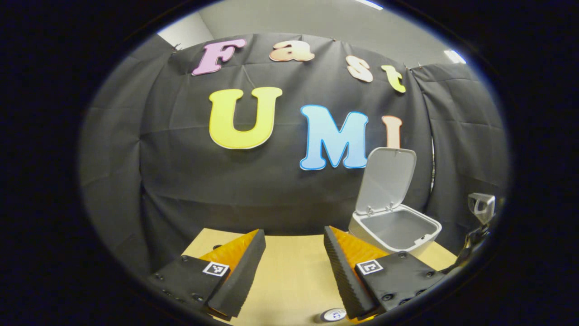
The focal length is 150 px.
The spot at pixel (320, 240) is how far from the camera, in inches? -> 23.2 inches
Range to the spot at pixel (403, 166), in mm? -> 321 millimeters
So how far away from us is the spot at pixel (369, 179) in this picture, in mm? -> 322 millimeters
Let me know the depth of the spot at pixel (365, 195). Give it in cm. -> 33.7 centimeters
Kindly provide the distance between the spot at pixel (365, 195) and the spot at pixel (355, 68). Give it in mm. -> 873 millimeters
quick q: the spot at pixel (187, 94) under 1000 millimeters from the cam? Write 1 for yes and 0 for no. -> 1
